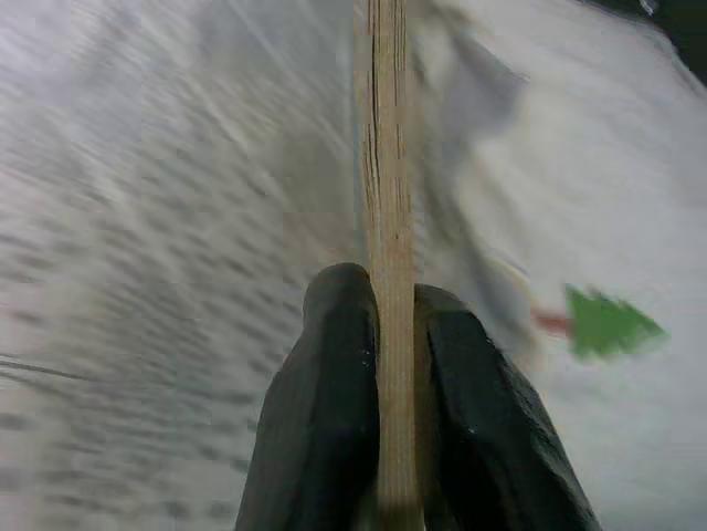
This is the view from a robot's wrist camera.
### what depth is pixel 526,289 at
26.4cm

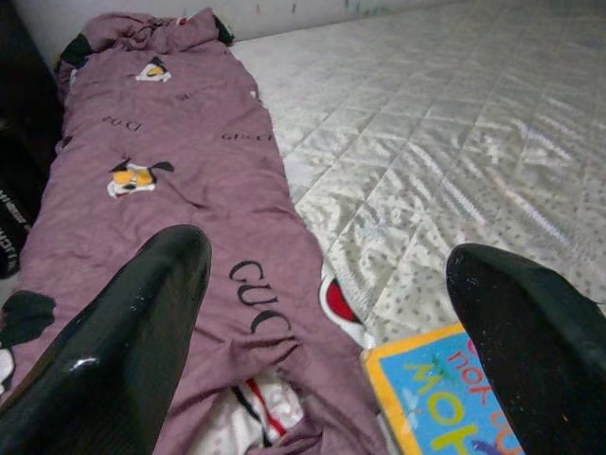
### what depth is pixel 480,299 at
8.6cm

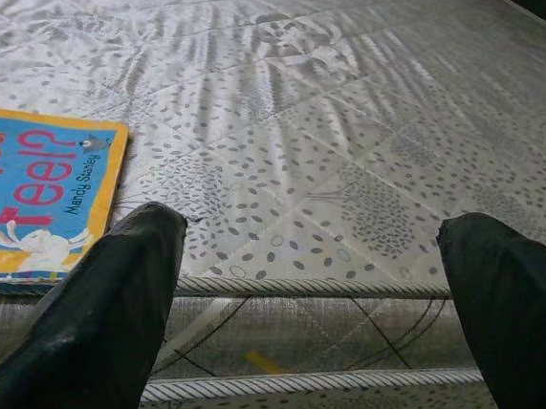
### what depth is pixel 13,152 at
28.5cm

